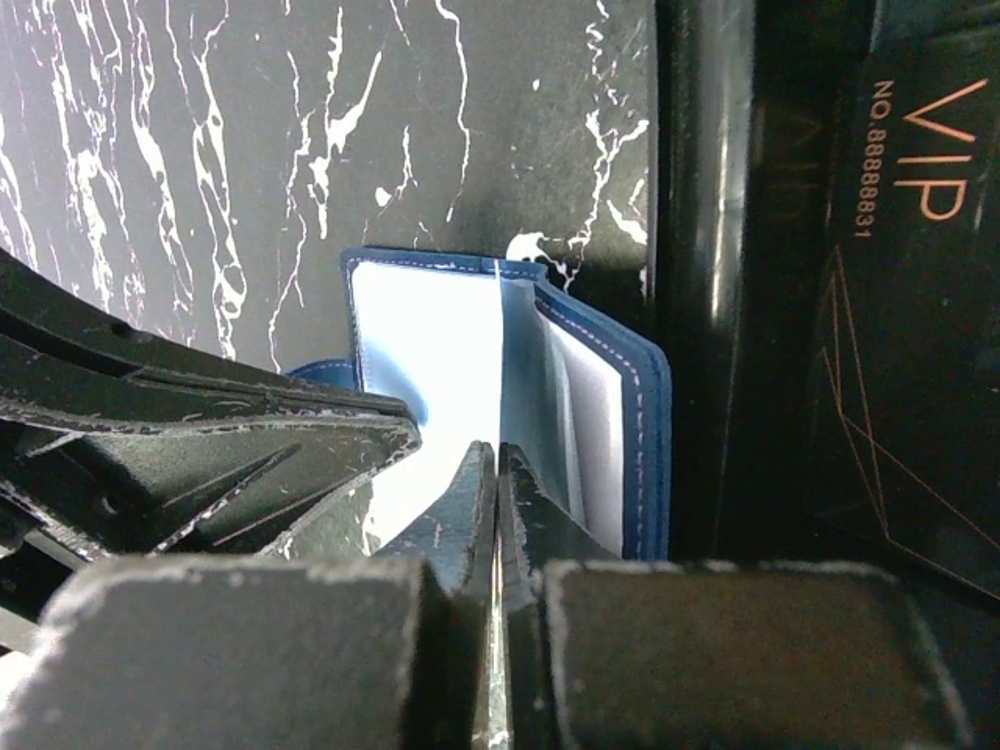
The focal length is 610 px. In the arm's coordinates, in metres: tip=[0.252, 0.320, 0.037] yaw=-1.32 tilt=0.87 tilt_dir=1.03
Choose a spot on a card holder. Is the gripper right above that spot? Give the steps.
Card holder: at (494, 358)
Going straight down, the gripper lands at: (560, 431)
Error right in the image ≈ -0.015 m
Error up in the image ≈ 0.020 m
Image right, in the arm's axes = (cos(yaw), sin(yaw)) = (cos(-1.32), sin(-1.32)) = (0.248, -0.969)
Image up, in the arm's axes = (-sin(yaw), cos(yaw)) = (0.969, 0.248)
Move = error right * image right + error up * image up = -0.015 * (0.248, -0.969) + 0.020 * (0.969, 0.248) = (0.016, 0.019) m
Target = tip + move = (0.252, 0.320) + (0.016, 0.019) = (0.268, 0.339) m
Distance to move = sqrt(0.016^2 + 0.019^2) = 0.025 m
Lined up (within 0.02 m)? 0.025 >= 0.02, so no
